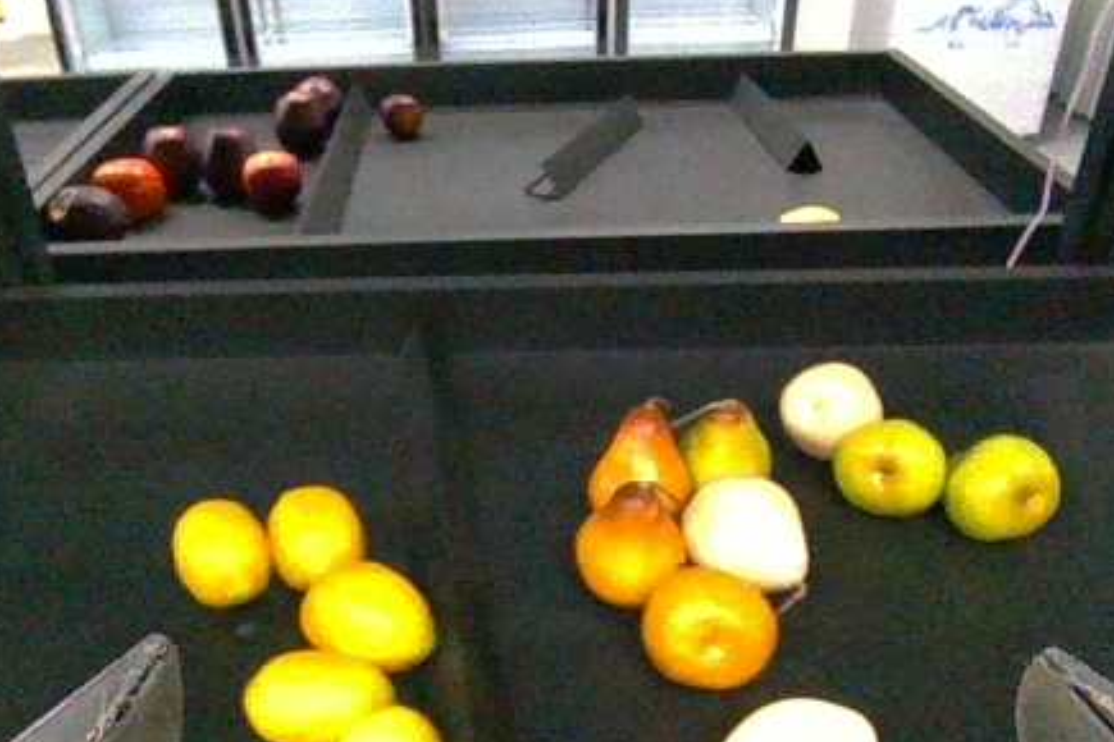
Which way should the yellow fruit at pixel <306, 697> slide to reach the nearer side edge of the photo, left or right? left
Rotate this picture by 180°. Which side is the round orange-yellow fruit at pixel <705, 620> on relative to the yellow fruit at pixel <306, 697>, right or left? left
